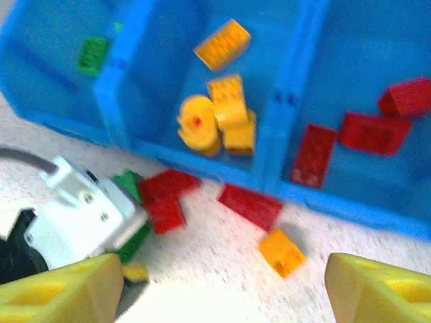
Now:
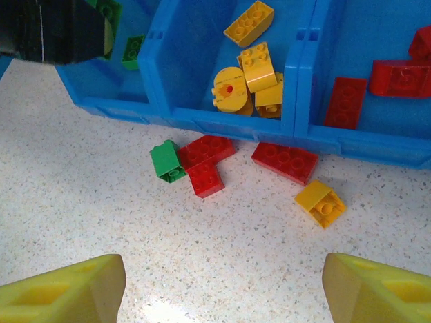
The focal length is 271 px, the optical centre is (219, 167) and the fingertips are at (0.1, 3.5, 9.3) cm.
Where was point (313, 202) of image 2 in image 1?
[275, 254]
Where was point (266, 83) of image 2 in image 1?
[238, 123]
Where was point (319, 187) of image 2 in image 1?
[282, 241]
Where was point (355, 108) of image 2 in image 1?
[324, 160]
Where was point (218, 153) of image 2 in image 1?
[182, 189]
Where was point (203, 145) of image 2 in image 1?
[166, 180]
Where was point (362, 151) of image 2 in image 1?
[328, 210]
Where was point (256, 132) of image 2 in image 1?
[224, 178]
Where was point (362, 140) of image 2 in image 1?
[328, 204]
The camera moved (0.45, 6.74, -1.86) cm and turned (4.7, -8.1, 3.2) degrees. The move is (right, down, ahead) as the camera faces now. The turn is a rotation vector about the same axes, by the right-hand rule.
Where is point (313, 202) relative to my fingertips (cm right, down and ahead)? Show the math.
Match in image 1: (275, 254)
Lens distortion: small
Without the rotation = (275, 254) rotated by (-4.7, 8.1, -3.2) degrees = (325, 279)
Parallax in y = 279 - 202 = 77 px
Pixels from centre = 279 - 167 = 112 px
Depth = (focal length * move down - pixels from centre * move ahead) / parallax = (271 * 6.74 - 112 * (-1.86)) / 77 = (1826.54 - (-208.32)) / 77 = 2034.86 / 77 = 26.4 cm
Right of the camera = (x - centre x) * depth / focal length = (313 - 219) * 26.4 / 271 = 9.2 cm
Down from the camera = (y - centre y) * depth / focal length = (202 - 167) * 26.4 / 271 = 3.4 cm
Offset = (right, down, depth) - fingertips = (9.2, 3.4, 26.4) - (0.1, 3.5, 9.3) = (9.1, -0.1, 17.1) cm
Between the fingers? no
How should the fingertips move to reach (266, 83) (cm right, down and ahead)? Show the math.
Match in image 1: (238, 123)
Lens distortion: small
Without the rotation = (238, 123) rotated by (-4.7, 8.1, -3.2) degrees = (275, 143)
Parallax in y = 143 - 83 = 60 px
Pixels from centre = 143 - 167 = -24 px
Depth = (focal length * move down - pixels from centre * move ahead) / parallax = (271 * 6.74 - (-24) * (-1.86)) / 60 = (1826.54 - 44.64) / 60 = 1781.9 / 60 = 29.7 cm
Right of the camera = (x - centre x) * depth / focal length = (266 - 219) * 29.7 / 271 = 5.2 cm
Down from the camera = (y - centre y) * depth / focal length = (83 - 167) * 29.7 / 271 = -9.2 cm
Offset = (right, down, depth) - fingertips = (5.2, -9.2, 29.7) - (0.1, 3.5, 9.3) = (5.1, -12.7, 20.4) cm
Between the fingers? no
